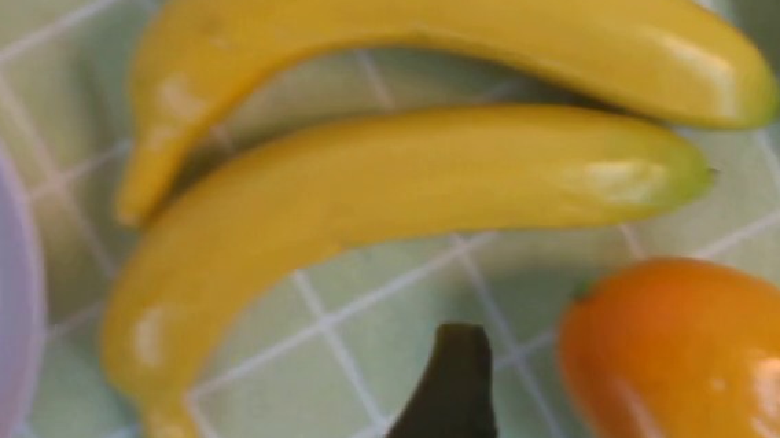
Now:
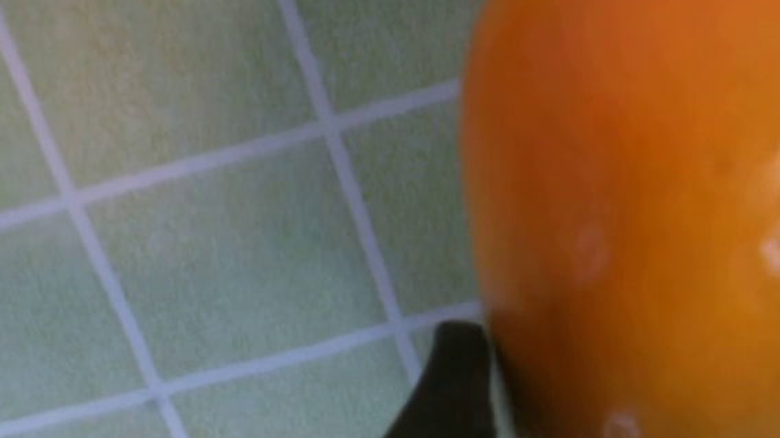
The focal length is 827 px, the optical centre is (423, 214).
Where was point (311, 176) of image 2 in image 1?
[551, 392]
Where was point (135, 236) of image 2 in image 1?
out of view
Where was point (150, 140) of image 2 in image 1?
hidden
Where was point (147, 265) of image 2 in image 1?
out of view
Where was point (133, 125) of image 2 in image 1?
hidden
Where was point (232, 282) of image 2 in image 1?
out of view
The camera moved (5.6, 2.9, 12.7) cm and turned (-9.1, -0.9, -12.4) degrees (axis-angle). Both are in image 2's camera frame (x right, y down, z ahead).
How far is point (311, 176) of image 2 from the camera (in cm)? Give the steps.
Match in image 1: (551, 392)
Lens distortion: small
With the camera's turn undone = (551, 392) rotated by (9.1, 0.9, 12.4) degrees = (535, 283)
Disparity in x = 535 - 311 = 224 px
Pixels from centre = 535 - 423 = 112 px
Depth = (focal length * move right - pixels from centre * move ahead) / disparity = (827 * 5.6 - 112 * 12.7) / 224 = (4631.2 - 1422.4) / 224 = 3208.8 / 224 = 14.3 cm
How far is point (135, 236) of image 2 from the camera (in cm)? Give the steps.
Match in image 1: out of view, so can't triangulate
Estimated depth ~ 15.0 cm
